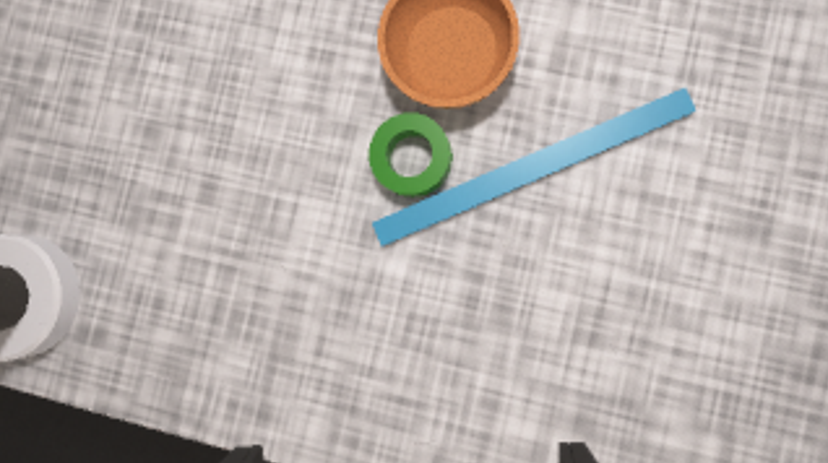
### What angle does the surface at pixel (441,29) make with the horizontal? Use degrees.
0

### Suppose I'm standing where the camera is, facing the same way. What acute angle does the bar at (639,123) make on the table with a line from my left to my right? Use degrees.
23

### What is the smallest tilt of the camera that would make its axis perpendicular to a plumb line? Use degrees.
80

